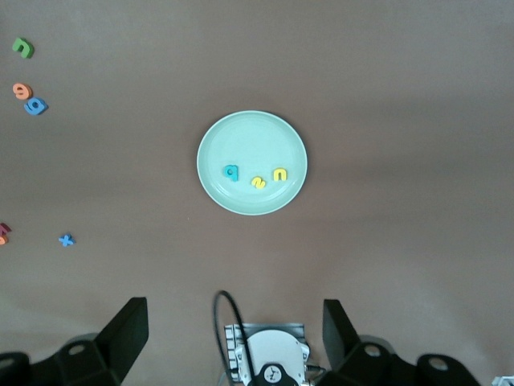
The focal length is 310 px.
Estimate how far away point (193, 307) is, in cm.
73.6
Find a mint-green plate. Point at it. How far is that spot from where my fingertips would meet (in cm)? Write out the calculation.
Where the fingertips would meet: pixel (238, 307), depth ≈ 16.4 cm
Mint-green plate: pixel (254, 141), depth ≈ 55.7 cm
Forward = object depth - fingertip depth = 55.7 - 16.4 = 39.3 cm
Right of the fingertips ≈ 0.3 cm
Down from the fingertips ≈ -15.5 cm
Distance = √(forward² + right² + down²) = √(39.3² + 0.3² + (-15.5)²) = 42.2 cm
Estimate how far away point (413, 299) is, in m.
0.71
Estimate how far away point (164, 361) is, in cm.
82.1
